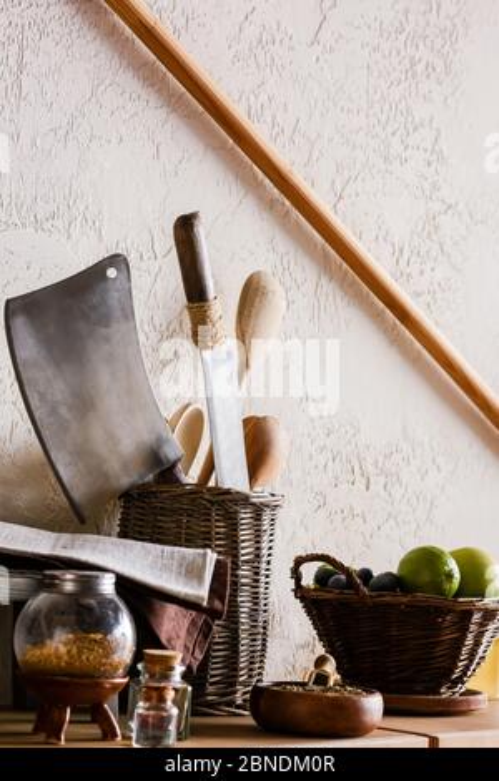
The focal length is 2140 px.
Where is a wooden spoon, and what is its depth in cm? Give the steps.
Location: (258, 318)
Edge pixels: (242, 381), (266, 271)
Span in pixels = √((266 - 242)² + (381 - 271)²) = 113 px
Physical span ≈ 11.7 cm
Depth = focal length × physical span / span in pixels = 2140 × 11.7 / 113 = 221.6 cm
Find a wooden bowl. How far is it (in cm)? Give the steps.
Location: (315, 710)
Edge pixels: (250, 705), (381, 717)
Span in pixels = √((381 - 250)² + (717 - 705)²) = 132 px
Physical span ≈ 11.6 cm
Depth = focal length × physical span / span in pixels = 2140 × 11.6 / 132 = 188.1 cm
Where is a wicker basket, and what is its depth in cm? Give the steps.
Location: (247, 577)
Edge pixels: (193, 486), (247, 712)
Span in pixels = √((247 - 193)² + (712 - 486)²) = 232 px
Physical span ≈ 22.2 cm
Depth = focal length × physical span / span in pixels = 2140 × 22.2 / 232 = 204.8 cm
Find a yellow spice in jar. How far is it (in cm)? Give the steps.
Location: (75, 657)
Edge pixels: (20, 658), (125, 660)
Span in pixels = √((125 - 20)² + (660 - 658)²) = 105 px
Physical span ≈ 8.7 cm
Depth = focal length × physical span / span in pixels = 2140 × 8.7 / 105 = 177.3 cm
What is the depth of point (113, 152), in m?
2.224
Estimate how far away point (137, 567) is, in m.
1.919
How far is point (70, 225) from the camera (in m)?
2.189
